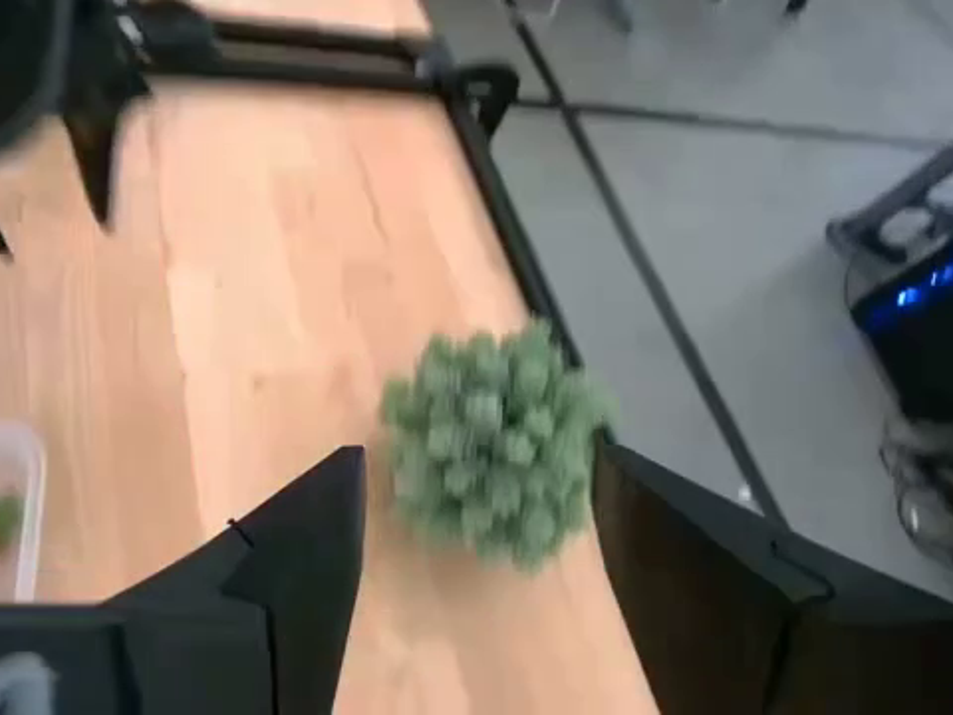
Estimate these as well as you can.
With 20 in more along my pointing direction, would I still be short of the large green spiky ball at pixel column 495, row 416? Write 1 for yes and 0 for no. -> 0
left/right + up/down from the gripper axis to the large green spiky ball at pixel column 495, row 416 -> Aligning the claw with the large green spiky ball at pixel column 495, row 416 in the gripper's frame takes 3.3 cm right and 9.7 cm down.
